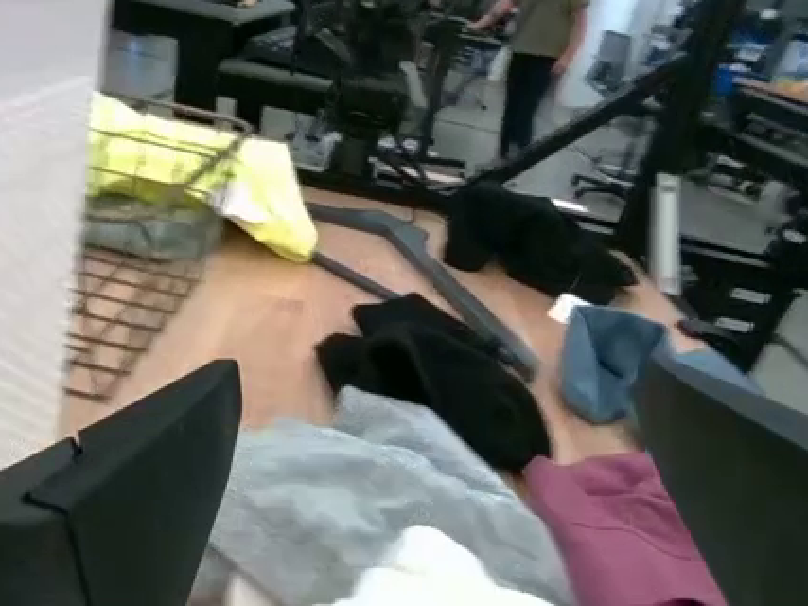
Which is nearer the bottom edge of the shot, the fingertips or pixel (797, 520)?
pixel (797, 520)
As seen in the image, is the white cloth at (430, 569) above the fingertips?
no
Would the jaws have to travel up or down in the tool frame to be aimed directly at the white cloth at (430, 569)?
down
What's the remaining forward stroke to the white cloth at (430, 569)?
approx. 89 millimetres
